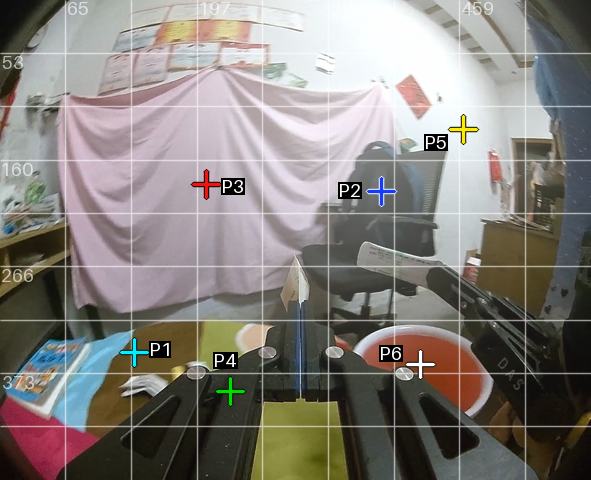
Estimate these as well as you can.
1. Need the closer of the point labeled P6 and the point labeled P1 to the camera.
The point labeled P1.
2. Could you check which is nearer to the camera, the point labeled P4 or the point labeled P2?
The point labeled P4.
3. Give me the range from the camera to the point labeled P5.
1548 millimeters.
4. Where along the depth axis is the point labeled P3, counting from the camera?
934 millimeters.
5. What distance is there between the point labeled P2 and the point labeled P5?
1880 millimeters.
